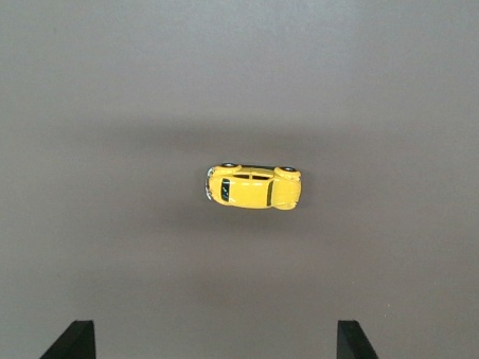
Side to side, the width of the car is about 4.8 cm.
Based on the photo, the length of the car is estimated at 10.7 cm.
